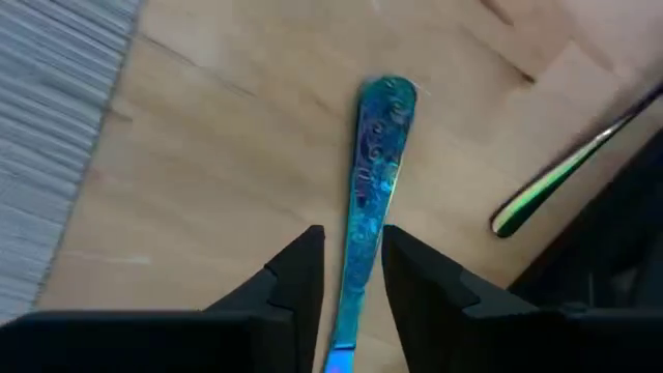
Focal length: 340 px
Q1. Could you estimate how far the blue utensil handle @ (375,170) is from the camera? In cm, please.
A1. 11.9

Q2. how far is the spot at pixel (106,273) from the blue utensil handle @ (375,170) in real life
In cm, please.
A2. 10.8

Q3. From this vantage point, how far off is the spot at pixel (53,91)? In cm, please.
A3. 9.9

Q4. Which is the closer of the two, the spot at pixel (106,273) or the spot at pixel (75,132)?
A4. spot at pixel (75,132)

